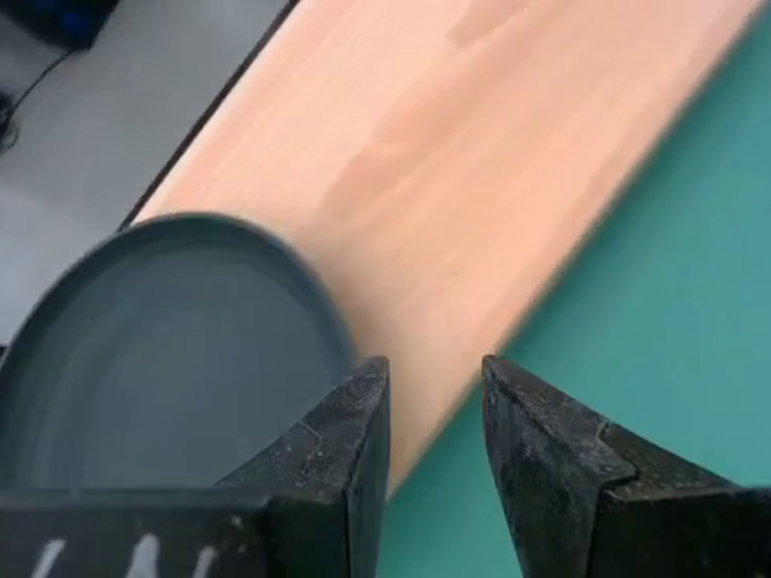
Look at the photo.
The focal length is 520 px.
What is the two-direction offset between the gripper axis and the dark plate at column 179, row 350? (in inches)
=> It's 4.5 in to the left and 2.1 in down.
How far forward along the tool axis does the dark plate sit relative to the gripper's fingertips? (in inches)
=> Approx. 4.9 in.
